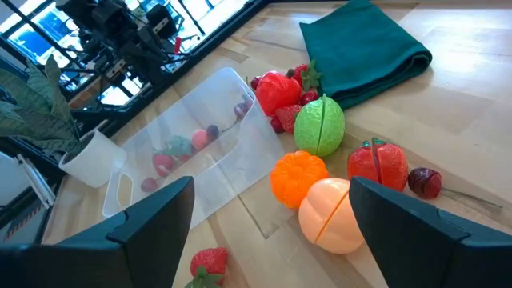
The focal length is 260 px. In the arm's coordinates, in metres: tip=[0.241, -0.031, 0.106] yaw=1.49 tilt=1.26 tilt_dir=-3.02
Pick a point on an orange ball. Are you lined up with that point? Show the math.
Orange ball: pixel (299, 170)
Going straight down, the gripper lands at: (361, 281)
Error right in the image ~ -0.020 m
Error up in the image ~ 0.084 m
Image right, in the arm's axes = (cos(yaw), sin(yaw)) = (cos(1.49), sin(1.49)) = (0.081, 0.997)
Image up, in the arm's axes = (-sin(yaw), cos(yaw)) = (-0.997, 0.081)
Move = error right * image right + error up * image up = -0.020 * (0.081, 0.997) + 0.084 * (-0.997, 0.081) = (-0.085, -0.013) m
Target = tip + move = (0.241, -0.031) + (-0.085, -0.013) = (0.156, -0.044) m
Distance to move = sqrt((-0.085)**2 + (-0.013)**2) = 0.086 m
Lined up (within 0.02 m)? 0.086 >= 0.02, so no
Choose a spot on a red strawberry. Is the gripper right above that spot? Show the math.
Red strawberry: pixel (209, 262)
Going straight down, the gripper lands at: (361, 281)
Error right in the image ~ -0.116 m
Error up in the image ~ 0.029 m
Image right, in the arm's axes = (cos(yaw), sin(yaw)) = (cos(1.49), sin(1.49)) = (0.081, 0.997)
Image up, in the arm's axes = (-sin(yaw), cos(yaw)) = (-0.997, 0.081)
Move = error right * image right + error up * image up = -0.116 * (0.081, 0.997) + 0.029 * (-0.997, 0.081) = (-0.038, -0.113) m
Target = tip + move = (0.241, -0.031) + (-0.038, -0.113) = (0.203, -0.144) m
Distance to move = sqrt((-0.038)**2 + (-0.113)**2) = 0.119 m
Lined up (within 0.02 m)? 0.119 >= 0.02, so no
